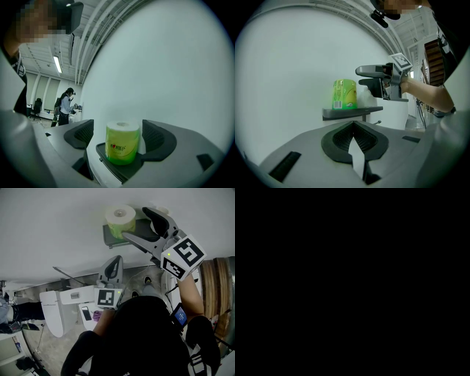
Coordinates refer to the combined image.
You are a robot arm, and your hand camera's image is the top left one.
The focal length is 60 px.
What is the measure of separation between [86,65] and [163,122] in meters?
2.527

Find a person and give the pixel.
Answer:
(65, 106)

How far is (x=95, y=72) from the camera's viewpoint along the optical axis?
2.778 feet

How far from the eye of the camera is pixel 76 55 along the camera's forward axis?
57.70 inches

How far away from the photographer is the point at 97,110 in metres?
0.422

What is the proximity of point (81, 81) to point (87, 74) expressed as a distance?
4.908 ft

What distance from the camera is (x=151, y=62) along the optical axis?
0.155 m

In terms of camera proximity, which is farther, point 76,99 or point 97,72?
point 76,99

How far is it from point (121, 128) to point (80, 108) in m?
1.822

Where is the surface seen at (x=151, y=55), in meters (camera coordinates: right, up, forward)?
(0.125, 0.136, 0.158)

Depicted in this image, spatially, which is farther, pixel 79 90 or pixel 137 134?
pixel 79 90

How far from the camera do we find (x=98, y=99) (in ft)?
1.488

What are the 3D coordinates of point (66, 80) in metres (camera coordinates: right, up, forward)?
(-3.669, 0.952, 3.156)

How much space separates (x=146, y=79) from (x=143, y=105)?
3.28 inches

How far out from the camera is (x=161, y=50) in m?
0.130

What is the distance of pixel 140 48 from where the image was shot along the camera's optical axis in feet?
0.672

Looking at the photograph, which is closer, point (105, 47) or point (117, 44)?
point (117, 44)

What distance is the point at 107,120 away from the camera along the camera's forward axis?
290 mm
